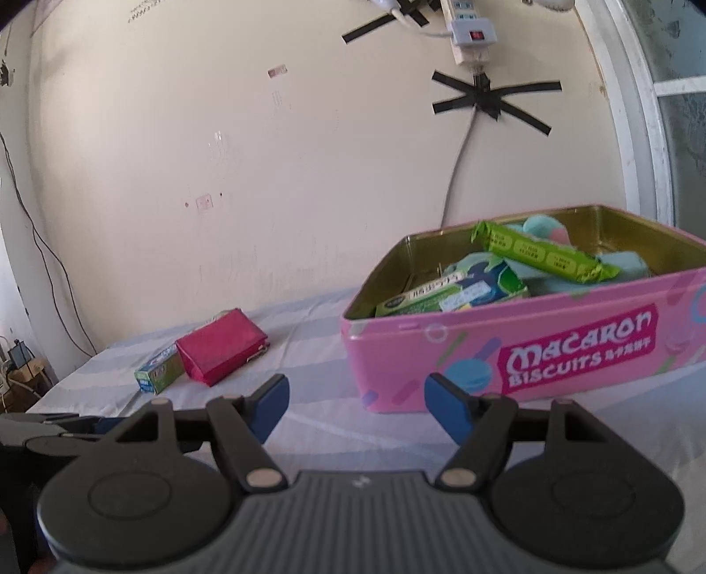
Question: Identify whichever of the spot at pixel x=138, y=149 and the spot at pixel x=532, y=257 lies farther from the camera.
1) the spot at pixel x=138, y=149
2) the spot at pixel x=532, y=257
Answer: 1

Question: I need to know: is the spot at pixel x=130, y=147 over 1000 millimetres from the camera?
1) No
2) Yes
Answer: 1

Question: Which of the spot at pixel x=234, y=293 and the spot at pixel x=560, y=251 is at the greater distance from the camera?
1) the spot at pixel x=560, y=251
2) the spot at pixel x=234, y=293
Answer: 2

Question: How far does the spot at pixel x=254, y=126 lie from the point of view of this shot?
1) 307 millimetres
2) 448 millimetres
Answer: 2

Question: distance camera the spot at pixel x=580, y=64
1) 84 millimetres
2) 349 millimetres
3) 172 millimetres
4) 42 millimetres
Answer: 2

